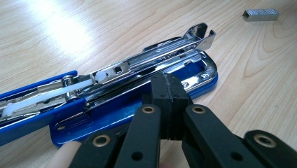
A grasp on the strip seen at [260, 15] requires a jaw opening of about 0.5 inches.
